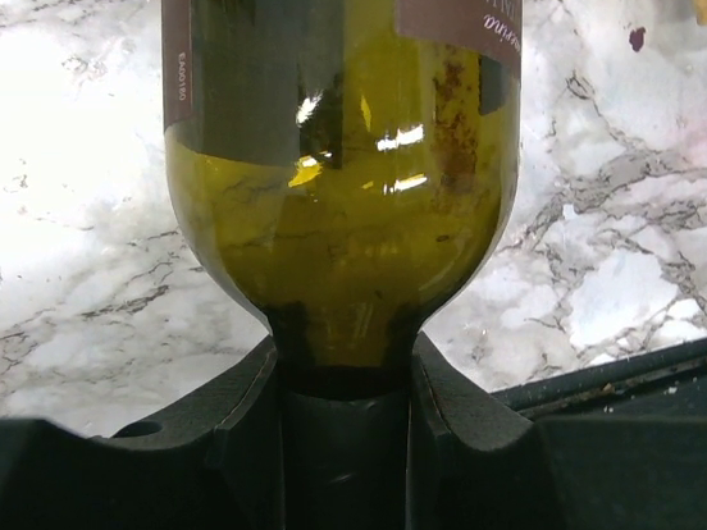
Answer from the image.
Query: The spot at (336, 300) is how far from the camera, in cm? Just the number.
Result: 9.2
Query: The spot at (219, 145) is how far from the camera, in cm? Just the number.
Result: 8.4
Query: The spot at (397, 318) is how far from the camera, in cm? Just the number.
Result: 9.9
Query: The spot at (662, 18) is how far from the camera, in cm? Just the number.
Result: 20.4
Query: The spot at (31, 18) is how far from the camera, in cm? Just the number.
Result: 16.3
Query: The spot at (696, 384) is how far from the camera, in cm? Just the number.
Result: 24.1
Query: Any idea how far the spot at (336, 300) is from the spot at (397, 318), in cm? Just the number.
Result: 1.4
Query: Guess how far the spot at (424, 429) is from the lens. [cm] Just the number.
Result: 8.3
